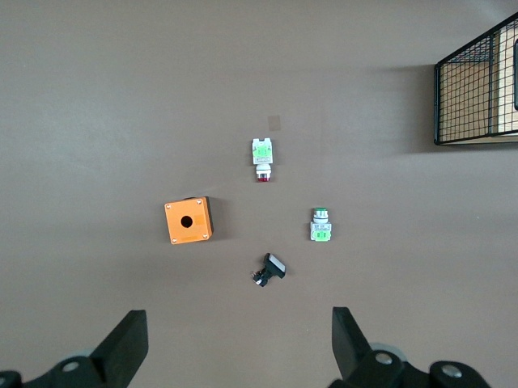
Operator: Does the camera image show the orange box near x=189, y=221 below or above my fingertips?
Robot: In the camera image, the orange box near x=189, y=221 is above the fingertips.
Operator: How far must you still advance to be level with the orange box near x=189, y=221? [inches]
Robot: Looks like 16.6 in.
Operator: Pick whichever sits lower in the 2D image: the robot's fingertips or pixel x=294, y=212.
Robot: In the 2D image, the robot's fingertips appear lower than pixel x=294, y=212.
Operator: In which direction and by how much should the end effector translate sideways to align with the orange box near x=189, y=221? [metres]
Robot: 0.124 m to the left, more or less.
